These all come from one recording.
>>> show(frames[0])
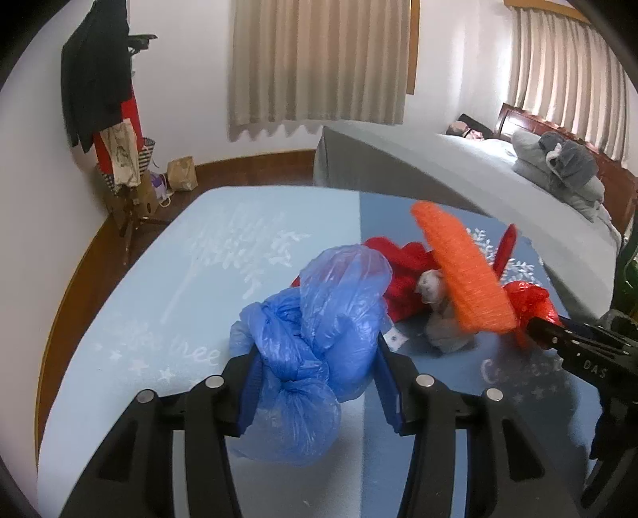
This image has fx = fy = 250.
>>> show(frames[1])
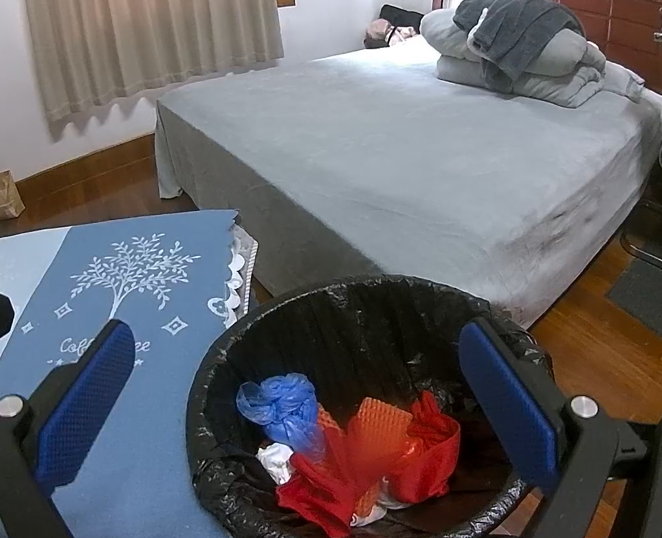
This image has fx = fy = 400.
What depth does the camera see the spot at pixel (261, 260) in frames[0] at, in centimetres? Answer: The depth is 25.4cm.
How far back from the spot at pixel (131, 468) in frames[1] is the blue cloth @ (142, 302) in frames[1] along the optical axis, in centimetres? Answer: It's 18.0cm farther away.
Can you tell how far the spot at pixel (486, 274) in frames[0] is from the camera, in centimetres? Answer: Estimated at 16.2cm.
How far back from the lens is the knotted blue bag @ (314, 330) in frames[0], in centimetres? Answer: 10.2cm from the camera.
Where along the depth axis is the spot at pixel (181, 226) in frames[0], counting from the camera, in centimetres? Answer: The camera is 30.3cm from the spot at pixel (181, 226) in frames[0].
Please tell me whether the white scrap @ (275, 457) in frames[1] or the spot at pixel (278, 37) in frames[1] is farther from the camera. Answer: I'd go with the spot at pixel (278, 37) in frames[1].
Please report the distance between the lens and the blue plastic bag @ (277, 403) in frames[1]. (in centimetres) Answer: It's roughly 41.7cm from the lens.
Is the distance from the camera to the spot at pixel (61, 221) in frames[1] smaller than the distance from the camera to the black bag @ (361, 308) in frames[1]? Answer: No.
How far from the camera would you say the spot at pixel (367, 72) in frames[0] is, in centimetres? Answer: I'd estimate 150.3cm.
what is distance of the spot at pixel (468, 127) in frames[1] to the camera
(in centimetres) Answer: Somewhere near 102.5cm.
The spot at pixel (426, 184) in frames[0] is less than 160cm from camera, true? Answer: Yes.
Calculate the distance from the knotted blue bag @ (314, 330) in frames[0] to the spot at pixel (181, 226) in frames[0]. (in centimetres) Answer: Roughly 29.2cm.
